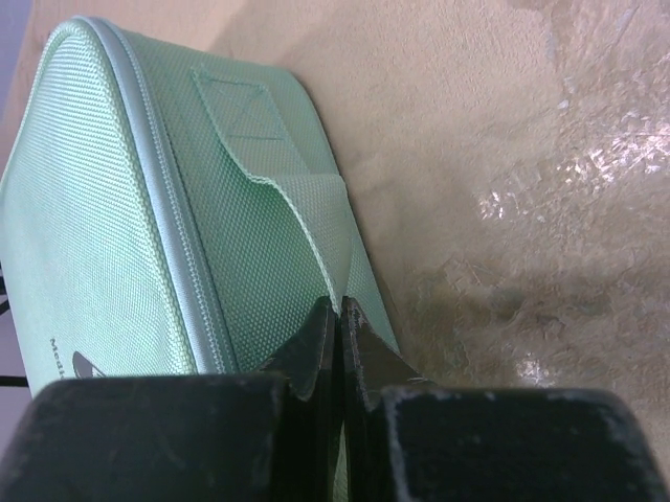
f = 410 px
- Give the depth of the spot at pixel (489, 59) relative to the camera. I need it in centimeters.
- Maybe 14 cm.
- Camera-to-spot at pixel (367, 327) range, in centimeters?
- I'd say 11 cm.
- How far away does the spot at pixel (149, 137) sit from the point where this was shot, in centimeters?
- Roughly 12 cm.
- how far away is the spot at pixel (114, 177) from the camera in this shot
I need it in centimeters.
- 12 cm, roughly.
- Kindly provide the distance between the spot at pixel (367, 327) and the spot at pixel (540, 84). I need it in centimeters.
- My estimate is 9 cm.
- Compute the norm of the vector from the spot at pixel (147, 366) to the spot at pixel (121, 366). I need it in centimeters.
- Approximately 2 cm.
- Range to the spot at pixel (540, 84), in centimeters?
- Somewhere near 13 cm.
